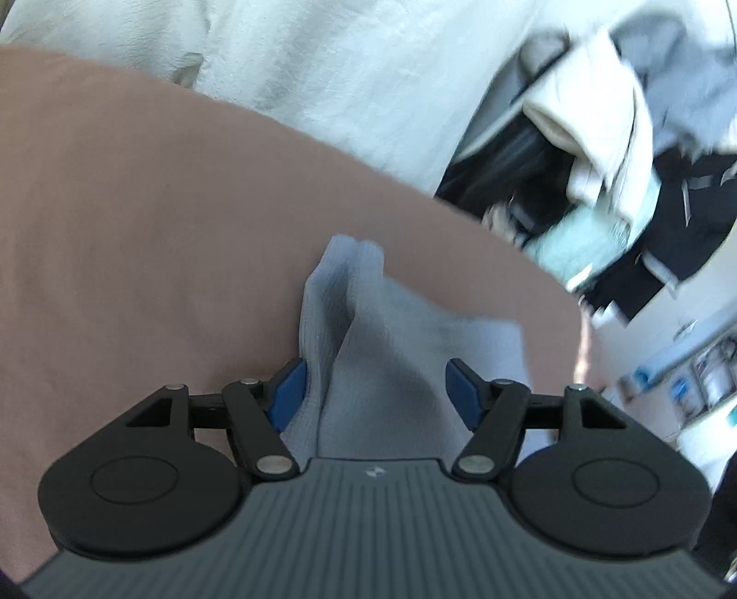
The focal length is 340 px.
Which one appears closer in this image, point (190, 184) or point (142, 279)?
point (142, 279)

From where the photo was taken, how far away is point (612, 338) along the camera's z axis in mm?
2724

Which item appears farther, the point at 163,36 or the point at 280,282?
the point at 163,36

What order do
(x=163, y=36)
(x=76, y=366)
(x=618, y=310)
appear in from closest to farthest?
(x=76, y=366) < (x=163, y=36) < (x=618, y=310)

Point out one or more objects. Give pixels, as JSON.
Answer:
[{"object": "sleeve cloth", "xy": [369, 332]}]

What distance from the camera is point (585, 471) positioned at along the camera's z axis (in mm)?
57

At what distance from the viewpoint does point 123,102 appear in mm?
179

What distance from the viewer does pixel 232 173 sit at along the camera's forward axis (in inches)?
8.56

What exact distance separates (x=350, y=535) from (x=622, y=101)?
947 mm

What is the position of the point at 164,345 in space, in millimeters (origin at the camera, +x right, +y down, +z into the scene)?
(-92, 22, 135)

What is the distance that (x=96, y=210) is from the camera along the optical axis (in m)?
0.138

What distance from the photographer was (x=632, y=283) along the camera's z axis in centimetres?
136.6

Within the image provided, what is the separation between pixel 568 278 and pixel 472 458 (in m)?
1.224

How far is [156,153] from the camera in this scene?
0.596 feet

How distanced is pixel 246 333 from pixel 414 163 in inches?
19.75

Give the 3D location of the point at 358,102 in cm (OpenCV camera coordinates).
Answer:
(-1.8, -28.8, 46.2)

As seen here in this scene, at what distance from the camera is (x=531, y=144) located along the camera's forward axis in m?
0.711

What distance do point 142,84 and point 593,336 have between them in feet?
2.931
